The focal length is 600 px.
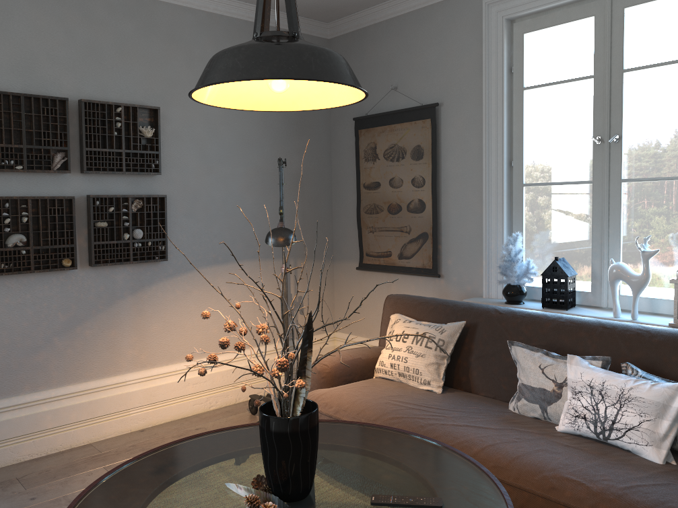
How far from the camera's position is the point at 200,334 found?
157 inches

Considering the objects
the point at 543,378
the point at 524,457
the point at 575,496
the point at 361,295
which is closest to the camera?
the point at 575,496

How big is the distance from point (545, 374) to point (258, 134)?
263cm

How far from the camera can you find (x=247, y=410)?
13.1ft

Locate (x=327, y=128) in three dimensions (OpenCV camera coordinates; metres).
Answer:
(-0.09, -0.98, 4.66)

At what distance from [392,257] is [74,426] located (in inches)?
89.7

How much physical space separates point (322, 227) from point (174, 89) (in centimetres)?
152

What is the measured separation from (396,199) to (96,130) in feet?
6.44

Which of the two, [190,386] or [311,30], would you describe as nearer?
[190,386]

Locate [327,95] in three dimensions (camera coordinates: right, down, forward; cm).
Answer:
(-4, -50, 187)

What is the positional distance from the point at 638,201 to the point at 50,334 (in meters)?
3.25

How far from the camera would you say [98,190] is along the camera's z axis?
138 inches

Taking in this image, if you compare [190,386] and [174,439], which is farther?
[190,386]

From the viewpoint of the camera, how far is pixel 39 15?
10.7 ft

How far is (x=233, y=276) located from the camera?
163 inches

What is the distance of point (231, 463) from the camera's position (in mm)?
2034

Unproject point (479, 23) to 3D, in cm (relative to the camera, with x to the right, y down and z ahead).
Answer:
(85, -140, 361)

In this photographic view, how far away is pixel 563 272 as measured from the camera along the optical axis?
10.4 feet

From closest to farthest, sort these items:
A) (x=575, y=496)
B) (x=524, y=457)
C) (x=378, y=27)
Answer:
(x=575, y=496) → (x=524, y=457) → (x=378, y=27)

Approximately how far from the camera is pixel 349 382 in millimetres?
3175

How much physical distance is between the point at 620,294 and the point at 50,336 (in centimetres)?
312

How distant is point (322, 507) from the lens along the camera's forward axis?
1.72 metres
